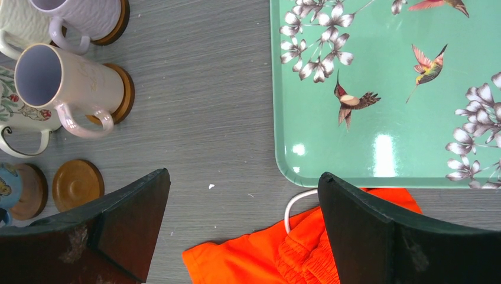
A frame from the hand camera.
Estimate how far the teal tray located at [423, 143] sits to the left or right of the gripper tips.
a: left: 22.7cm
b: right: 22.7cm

b: right: 22.7cm

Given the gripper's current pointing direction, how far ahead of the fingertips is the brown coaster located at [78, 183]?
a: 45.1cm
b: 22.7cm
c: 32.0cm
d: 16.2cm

d: 16.2cm

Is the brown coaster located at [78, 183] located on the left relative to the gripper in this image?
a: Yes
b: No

a: Yes

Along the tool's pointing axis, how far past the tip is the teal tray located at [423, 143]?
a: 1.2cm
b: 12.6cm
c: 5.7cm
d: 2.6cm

b: 12.6cm

